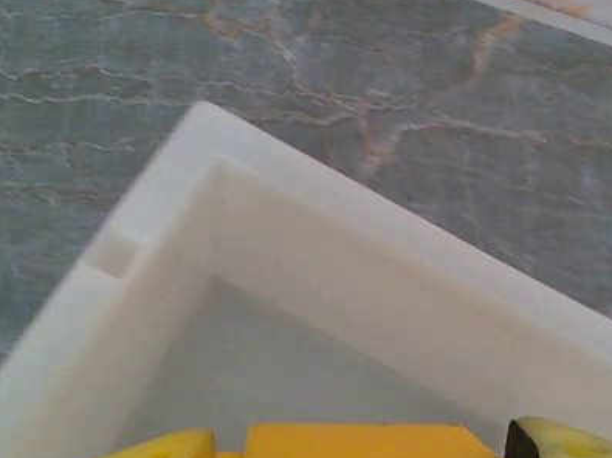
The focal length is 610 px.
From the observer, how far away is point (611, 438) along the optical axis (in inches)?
4.91

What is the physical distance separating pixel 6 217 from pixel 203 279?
63 mm

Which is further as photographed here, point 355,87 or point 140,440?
point 355,87

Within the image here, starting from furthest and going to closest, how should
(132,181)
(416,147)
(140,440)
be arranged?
(416,147)
(132,181)
(140,440)

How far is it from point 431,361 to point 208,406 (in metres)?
0.063

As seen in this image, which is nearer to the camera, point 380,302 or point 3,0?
point 380,302

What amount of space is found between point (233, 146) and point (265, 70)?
109 millimetres

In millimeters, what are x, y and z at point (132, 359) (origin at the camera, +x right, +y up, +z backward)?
(-38, -29, -139)

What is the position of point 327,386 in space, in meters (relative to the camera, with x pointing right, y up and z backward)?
(0.007, -0.046, -0.179)

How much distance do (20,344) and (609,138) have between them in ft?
0.717

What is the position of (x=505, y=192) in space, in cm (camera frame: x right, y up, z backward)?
(7.2, 1.3, -21.5)

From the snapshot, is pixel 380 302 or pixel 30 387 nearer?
pixel 30 387

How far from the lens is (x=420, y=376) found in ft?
0.577

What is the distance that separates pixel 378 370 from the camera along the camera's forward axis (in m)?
0.182

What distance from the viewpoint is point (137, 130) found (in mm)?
203

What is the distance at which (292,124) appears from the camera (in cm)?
21.2

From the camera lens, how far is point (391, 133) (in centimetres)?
21.7

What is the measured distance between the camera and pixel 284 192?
0.118 m

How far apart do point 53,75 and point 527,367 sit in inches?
6.72

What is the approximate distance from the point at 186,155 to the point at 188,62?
0.361 feet

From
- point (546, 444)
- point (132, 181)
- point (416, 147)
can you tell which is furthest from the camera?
point (416, 147)

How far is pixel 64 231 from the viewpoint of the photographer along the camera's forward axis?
18.7 cm

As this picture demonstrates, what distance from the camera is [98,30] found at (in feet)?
0.702
